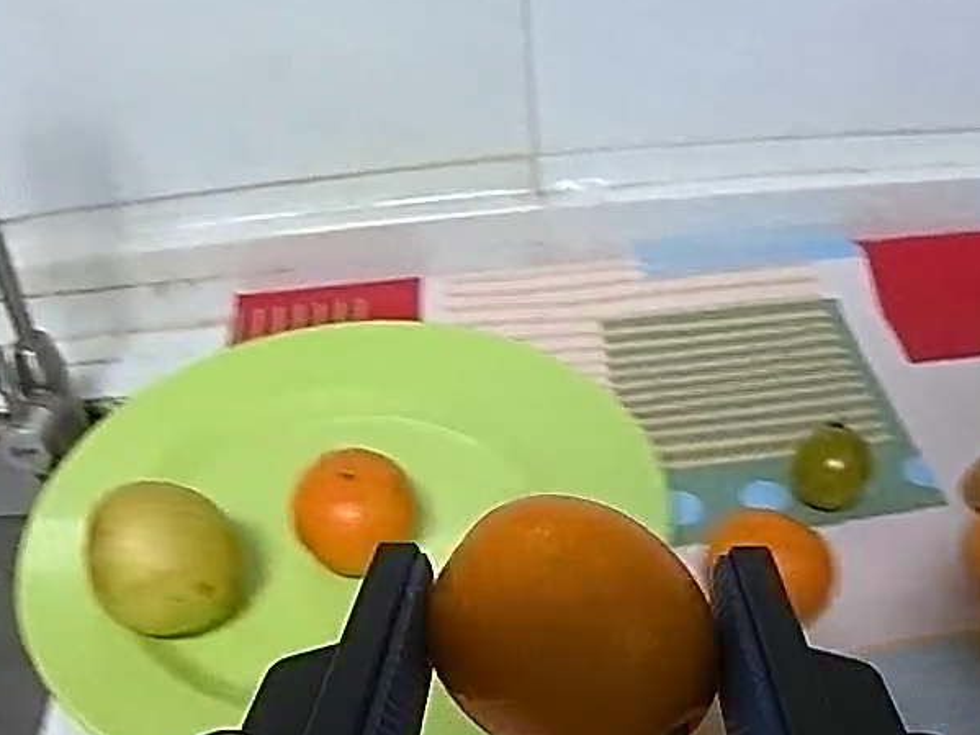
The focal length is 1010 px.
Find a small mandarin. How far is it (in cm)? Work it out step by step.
Position in the image: (354, 508)
Endpoints: (299, 544), (404, 470)
Size in pixels = sqrt((404 - 299)^2 + (544 - 470)^2) = 128 px
Physical size: about 4.1 cm
Depth = focal length * physical size / size in pixels = 1010 * 4.1 / 128 = 32.4 cm
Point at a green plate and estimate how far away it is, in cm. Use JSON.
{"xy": [493, 400], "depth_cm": 37.6}
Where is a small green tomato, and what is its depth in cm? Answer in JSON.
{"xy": [830, 464], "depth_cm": 32.9}
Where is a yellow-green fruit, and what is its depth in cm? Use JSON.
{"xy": [161, 557], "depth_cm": 26.8}
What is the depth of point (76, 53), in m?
0.40
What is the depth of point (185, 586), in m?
0.27
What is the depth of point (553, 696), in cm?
10.3
